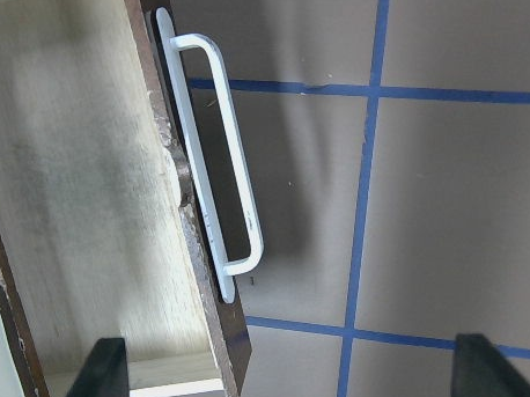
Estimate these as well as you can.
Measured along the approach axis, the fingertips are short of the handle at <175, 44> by 220 mm.
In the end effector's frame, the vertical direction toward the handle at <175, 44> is up.
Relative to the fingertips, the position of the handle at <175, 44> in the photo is higher.
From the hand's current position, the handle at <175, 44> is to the left.
